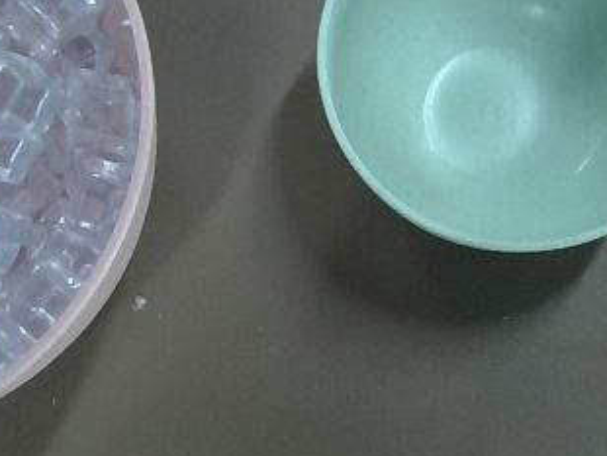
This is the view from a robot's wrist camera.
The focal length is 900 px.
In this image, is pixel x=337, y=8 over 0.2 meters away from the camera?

yes

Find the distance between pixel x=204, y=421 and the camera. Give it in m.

0.339

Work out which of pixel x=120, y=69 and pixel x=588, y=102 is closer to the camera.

pixel x=120, y=69

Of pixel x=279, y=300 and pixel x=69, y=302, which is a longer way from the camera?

pixel x=279, y=300

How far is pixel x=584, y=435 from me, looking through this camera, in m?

0.330

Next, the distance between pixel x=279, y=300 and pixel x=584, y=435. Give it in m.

0.126

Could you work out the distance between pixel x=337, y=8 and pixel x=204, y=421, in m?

0.157

